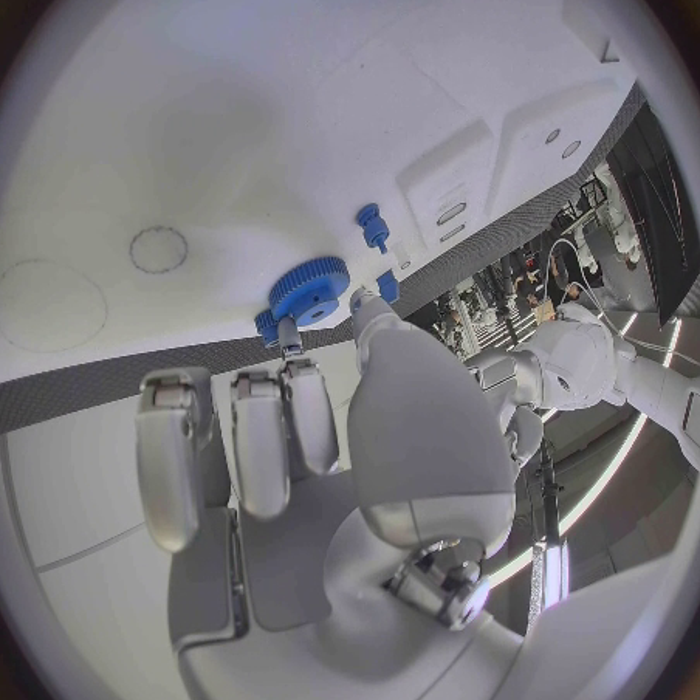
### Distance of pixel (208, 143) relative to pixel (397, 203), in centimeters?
~10.2 centimeters

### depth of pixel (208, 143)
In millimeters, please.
That's 40 millimeters.

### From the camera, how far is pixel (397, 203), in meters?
Its depth is about 0.112 meters.

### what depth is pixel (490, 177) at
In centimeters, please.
10.8 centimeters.

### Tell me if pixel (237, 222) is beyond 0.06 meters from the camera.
yes

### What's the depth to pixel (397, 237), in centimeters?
It's about 15.3 centimeters away.

